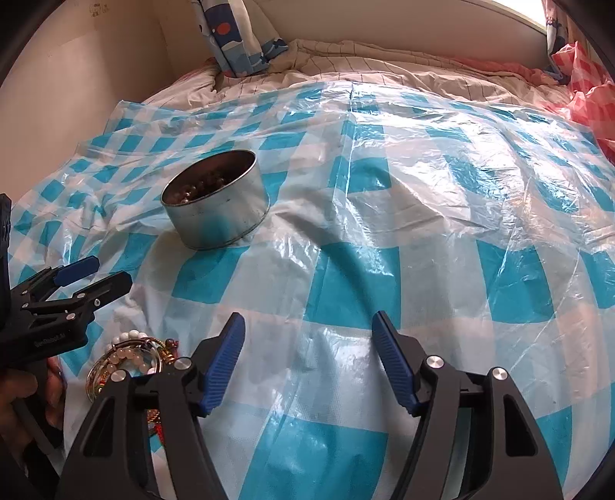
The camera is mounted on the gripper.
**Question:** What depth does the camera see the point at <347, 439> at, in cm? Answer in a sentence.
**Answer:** The point at <347, 439> appears at a camera distance of 8.0 cm.

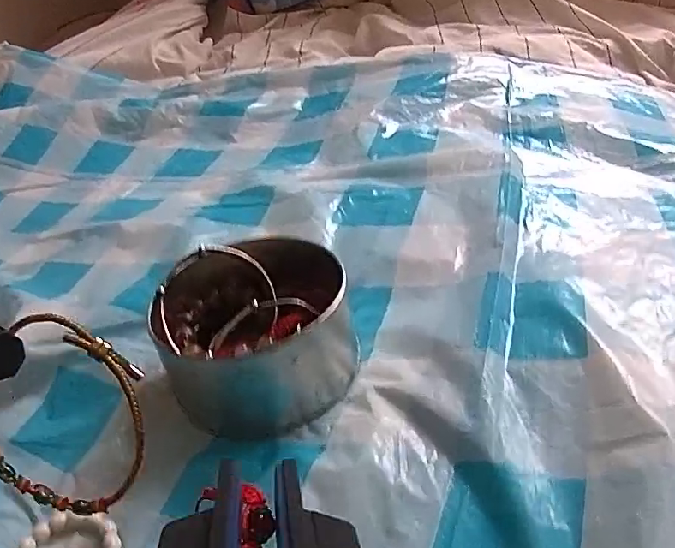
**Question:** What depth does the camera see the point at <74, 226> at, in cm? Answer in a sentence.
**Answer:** The point at <74, 226> appears at a camera distance of 42.1 cm.

